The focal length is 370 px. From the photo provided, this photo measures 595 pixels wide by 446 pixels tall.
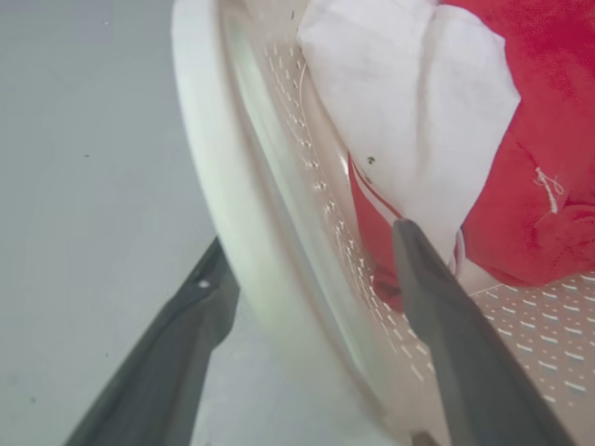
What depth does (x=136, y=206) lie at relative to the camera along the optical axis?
0.24 meters

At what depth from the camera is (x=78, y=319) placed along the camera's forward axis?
0.24 meters

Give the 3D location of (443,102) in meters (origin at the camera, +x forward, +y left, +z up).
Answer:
(0.178, -0.074, 0.061)

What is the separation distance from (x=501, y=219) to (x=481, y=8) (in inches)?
4.27

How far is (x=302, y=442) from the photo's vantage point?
232 millimetres

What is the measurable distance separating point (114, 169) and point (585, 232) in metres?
0.28

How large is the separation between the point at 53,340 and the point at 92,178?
106mm

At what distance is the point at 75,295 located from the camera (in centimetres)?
24.5

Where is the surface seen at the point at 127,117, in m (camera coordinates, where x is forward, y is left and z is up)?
(0.241, 0.107, 0.068)

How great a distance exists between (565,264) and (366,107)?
0.14m

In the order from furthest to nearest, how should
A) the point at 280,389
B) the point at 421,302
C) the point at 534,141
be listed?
the point at 280,389, the point at 534,141, the point at 421,302

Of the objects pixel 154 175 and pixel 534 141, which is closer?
pixel 534 141

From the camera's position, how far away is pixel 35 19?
0.788 ft

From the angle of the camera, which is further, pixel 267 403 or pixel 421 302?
pixel 267 403

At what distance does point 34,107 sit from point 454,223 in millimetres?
269

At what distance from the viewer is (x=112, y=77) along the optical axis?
0.24 meters

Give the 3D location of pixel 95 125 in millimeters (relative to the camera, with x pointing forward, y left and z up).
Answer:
(242, 128, 62)

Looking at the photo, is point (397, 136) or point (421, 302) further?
point (397, 136)

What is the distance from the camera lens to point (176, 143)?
23.7 centimetres

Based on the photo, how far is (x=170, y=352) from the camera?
0.235 feet

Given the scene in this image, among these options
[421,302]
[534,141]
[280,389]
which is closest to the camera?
[421,302]

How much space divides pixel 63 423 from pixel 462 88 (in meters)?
0.31

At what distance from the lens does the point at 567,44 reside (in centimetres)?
16.4
